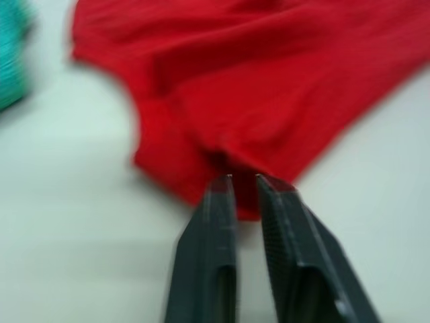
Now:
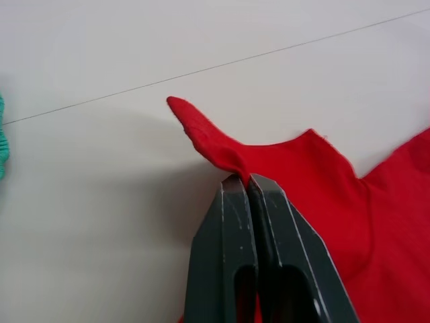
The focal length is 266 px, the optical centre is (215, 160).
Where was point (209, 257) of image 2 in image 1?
on the gripper
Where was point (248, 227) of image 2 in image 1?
on the gripper
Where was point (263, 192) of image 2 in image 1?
on the gripper
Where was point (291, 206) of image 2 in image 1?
on the gripper
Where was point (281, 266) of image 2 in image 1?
on the gripper
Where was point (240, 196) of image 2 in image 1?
on the gripper
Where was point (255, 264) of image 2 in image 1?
on the gripper
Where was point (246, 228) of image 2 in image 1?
on the gripper
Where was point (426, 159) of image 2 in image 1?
out of view
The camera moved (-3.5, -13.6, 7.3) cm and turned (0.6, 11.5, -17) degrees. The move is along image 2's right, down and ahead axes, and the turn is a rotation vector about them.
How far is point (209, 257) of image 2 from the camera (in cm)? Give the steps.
Same point in image 1: it moves with the camera, so can't triangulate
Estimated depth ≈ 5.8 cm
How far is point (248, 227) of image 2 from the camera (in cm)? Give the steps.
Same point in image 1: it moves with the camera, so can't triangulate
Estimated depth ≈ 6.3 cm
